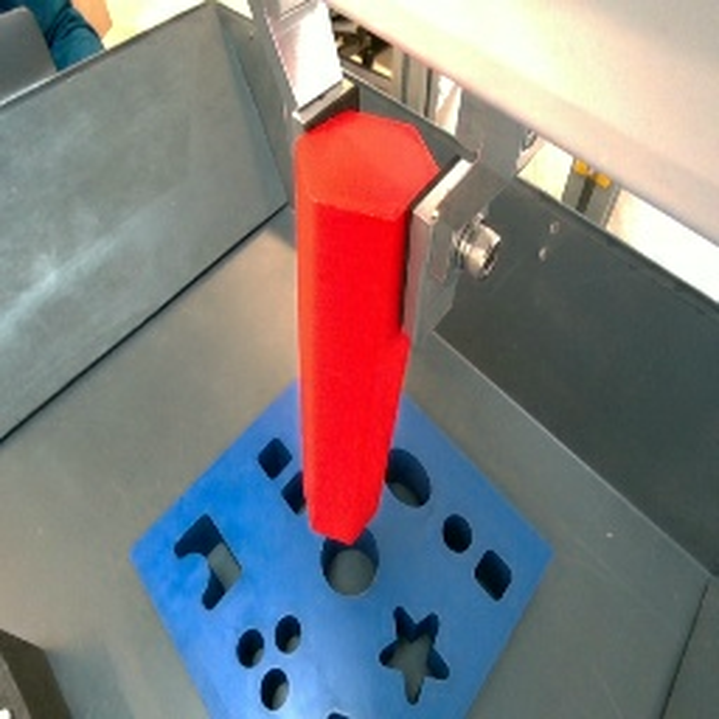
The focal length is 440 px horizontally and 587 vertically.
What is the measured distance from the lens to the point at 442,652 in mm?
296

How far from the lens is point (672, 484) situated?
0.36 metres

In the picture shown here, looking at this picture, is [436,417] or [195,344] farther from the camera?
[195,344]

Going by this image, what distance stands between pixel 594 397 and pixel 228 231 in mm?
426

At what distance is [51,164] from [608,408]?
1.868ft

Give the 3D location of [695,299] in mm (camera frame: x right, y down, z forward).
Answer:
(240, -31, 303)

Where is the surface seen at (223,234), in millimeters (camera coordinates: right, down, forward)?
(-159, -116, 541)

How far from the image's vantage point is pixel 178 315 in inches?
19.81

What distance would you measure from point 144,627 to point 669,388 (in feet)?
1.44

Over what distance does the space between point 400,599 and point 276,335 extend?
258 millimetres

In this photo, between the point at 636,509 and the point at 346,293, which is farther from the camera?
the point at 636,509

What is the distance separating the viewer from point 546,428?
16.78 inches

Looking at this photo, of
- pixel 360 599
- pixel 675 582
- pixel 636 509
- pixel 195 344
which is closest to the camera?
pixel 360 599

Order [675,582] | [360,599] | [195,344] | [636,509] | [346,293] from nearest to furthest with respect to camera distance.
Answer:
[346,293] < [360,599] < [675,582] < [636,509] < [195,344]

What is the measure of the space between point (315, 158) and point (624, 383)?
0.34 m

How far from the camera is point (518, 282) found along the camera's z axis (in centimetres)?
39.5

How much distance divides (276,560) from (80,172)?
1.237 ft

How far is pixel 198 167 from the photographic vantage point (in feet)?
1.72

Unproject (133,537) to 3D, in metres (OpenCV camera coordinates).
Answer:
(-0.194, 0.119, 0.386)

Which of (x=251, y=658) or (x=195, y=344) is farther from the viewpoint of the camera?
(x=195, y=344)

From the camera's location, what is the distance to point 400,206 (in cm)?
11.3

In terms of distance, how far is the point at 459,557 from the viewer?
32.4cm

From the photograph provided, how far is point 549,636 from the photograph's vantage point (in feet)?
1.13
